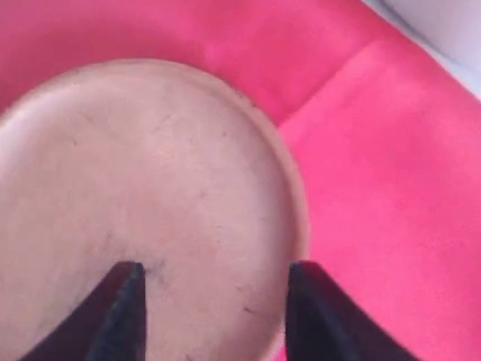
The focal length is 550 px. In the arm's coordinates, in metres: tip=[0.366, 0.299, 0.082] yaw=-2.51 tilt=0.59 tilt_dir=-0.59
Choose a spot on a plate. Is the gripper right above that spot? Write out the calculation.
Plate: at (103, 215)
Going straight down, the gripper lands at: (265, 284)
Gap right in the picture: about -0.066 m
Gap up in the picture: about 0.025 m
Picture right, in the arm's axes = (cos(yaw), sin(yaw)) = (cos(-2.51), sin(-2.51)) = (-0.807, -0.590)
Picture up, in the arm's axes = (-sin(yaw), cos(yaw)) = (0.590, -0.807)
Move = gap right * picture right + gap up * picture up = -0.066 * (-0.807, -0.590) + 0.025 * (0.590, -0.807) = (0.068, 0.019) m
Target = tip + move = (0.366, 0.299) + (0.068, 0.019) = (0.434, 0.318) m
Distance to move = sqrt(0.068^2 + 0.019^2) = 0.071 m
Lined up (within 0.02 m)? 0.071 >= 0.02, so no
